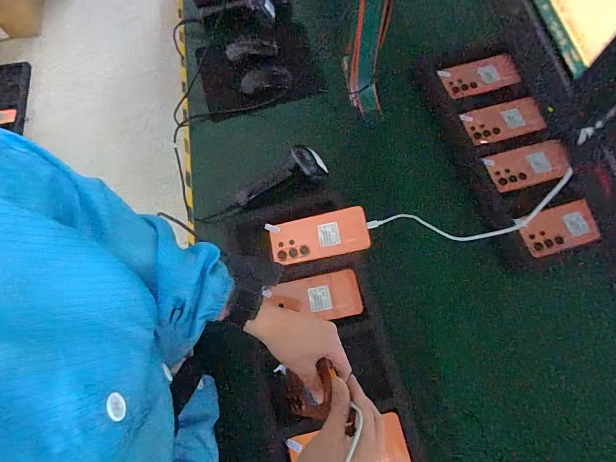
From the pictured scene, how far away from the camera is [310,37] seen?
76.0 centimetres

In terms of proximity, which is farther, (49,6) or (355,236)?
(49,6)

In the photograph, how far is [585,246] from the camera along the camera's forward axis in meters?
0.604

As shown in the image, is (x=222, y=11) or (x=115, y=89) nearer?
(x=222, y=11)

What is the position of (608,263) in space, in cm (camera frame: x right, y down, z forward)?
(48.1, 5.3, 56.6)

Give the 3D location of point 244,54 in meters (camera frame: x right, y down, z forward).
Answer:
(-0.137, -0.380, 0.764)

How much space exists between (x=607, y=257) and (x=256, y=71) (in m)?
0.729

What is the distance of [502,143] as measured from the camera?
69.1cm

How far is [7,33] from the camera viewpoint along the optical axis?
1600mm

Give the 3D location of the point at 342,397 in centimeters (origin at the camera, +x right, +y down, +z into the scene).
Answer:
(3.7, 18.2, 38.7)

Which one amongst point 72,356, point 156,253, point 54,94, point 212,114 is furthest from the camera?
point 54,94

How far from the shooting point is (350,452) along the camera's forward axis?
13.44 inches

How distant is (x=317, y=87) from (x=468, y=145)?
12.60 inches

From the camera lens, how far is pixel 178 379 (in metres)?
0.527

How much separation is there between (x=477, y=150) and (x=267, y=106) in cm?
42.4

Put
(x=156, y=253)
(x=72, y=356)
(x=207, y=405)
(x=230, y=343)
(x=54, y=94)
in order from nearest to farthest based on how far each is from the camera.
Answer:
(x=72, y=356)
(x=156, y=253)
(x=207, y=405)
(x=230, y=343)
(x=54, y=94)

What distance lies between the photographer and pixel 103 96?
1731 mm

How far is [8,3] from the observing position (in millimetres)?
1529

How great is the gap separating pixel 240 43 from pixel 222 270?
0.584m

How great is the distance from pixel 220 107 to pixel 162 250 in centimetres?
46.0

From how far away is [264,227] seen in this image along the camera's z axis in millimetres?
634

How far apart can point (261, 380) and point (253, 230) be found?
252 millimetres
